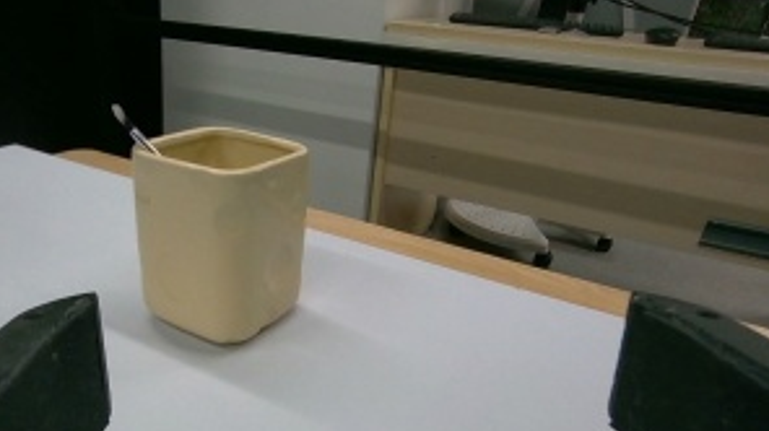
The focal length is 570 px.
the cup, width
Around 9.5 cm

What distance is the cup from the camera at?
Around 29.2 cm

